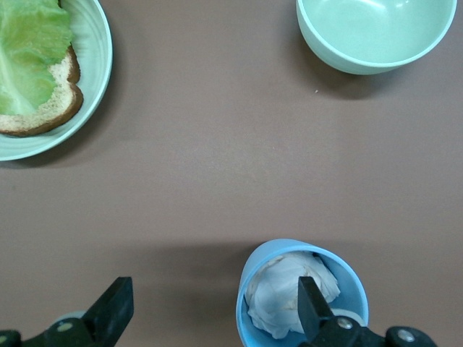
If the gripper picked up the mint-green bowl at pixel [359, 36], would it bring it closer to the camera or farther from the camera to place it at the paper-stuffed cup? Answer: closer
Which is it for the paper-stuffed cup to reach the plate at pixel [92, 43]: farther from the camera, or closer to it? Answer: farther
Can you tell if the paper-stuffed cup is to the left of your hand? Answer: no
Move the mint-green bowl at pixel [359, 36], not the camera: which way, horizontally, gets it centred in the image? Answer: left
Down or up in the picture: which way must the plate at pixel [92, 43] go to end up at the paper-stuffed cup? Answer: down
